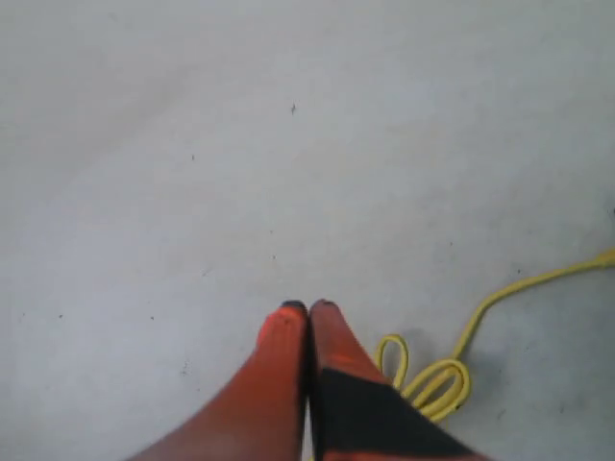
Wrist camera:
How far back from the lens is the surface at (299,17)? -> 0.395 m
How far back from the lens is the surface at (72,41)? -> 0.399 m
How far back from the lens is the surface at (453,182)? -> 0.356 m
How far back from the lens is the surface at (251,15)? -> 0.398 m
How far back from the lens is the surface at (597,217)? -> 0.344 m
